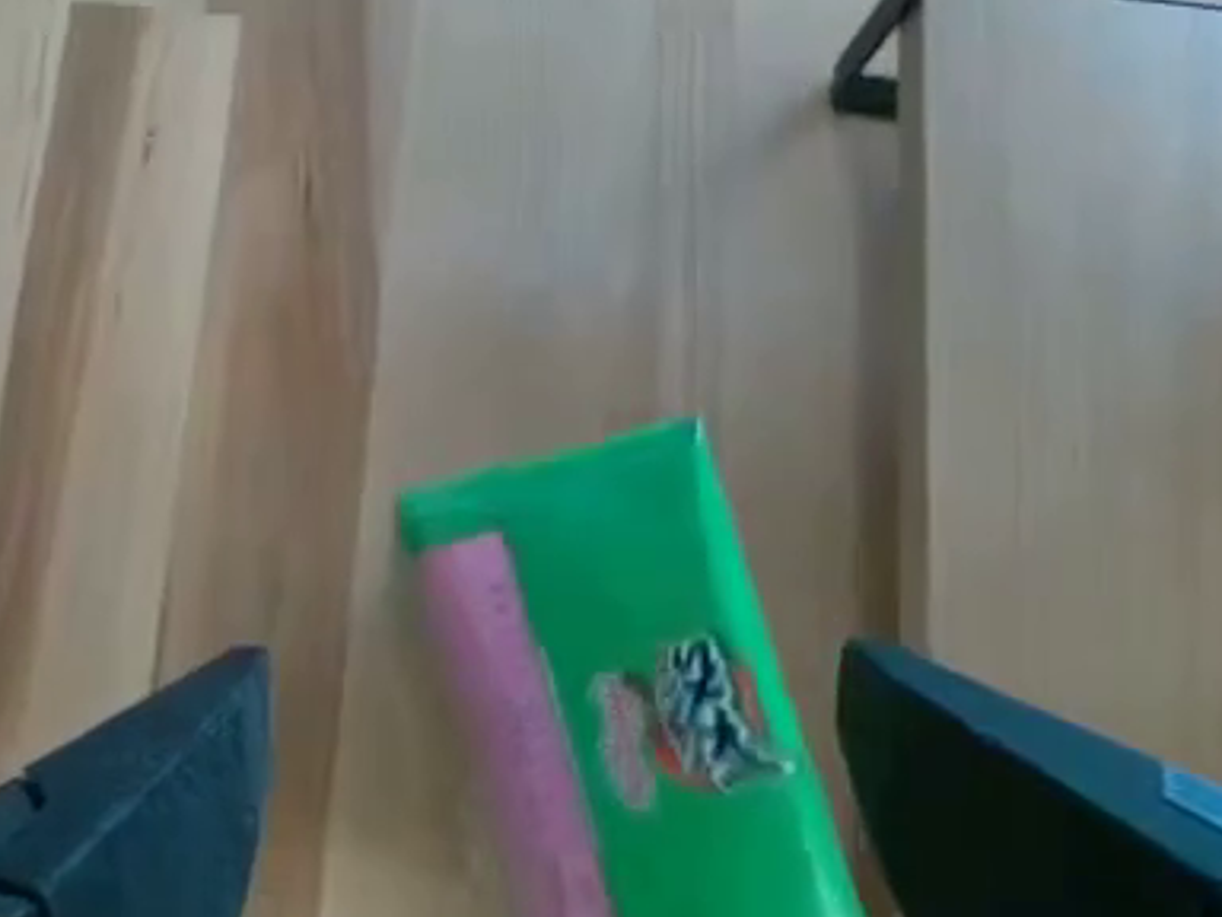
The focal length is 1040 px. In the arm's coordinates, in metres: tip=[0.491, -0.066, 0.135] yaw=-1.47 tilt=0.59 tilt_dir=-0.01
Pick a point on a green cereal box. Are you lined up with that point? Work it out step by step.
Green cereal box: at (638, 740)
Where the gripper would land: (525, 699)
Offset right in the image ~ 0.016 m
Offset up in the image ~ -0.006 m
Image right, in the arm's axes = (cos(yaw), sin(yaw)) = (cos(-1.47), sin(-1.47)) = (0.101, -0.995)
Image up, in the arm's axes = (-sin(yaw), cos(yaw)) = (0.995, 0.101)
Move = offset right * image right + offset up * image up = 0.016 * (0.101, -0.995) + (-0.006) * (0.995, 0.101) = (-0.004, -0.017) m
Target = tip + move = (0.491, -0.066) + (-0.004, -0.017) = (0.487, -0.083) m
Length of the move = sqrt((-0.004)**2 + (-0.017)**2) = 0.017 m
Lined up (within 0.02 m)? 0.017 < 0.02, so yes
